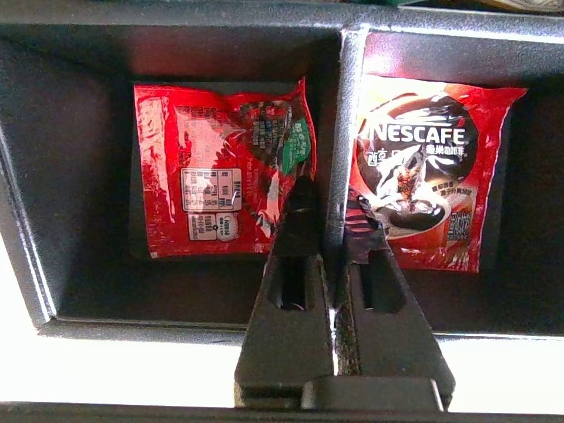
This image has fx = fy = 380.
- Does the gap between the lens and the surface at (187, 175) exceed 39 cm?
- No
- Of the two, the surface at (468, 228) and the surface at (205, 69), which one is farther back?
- The surface at (468, 228) is farther.
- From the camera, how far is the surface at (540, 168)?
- It's about 16.3 cm away.
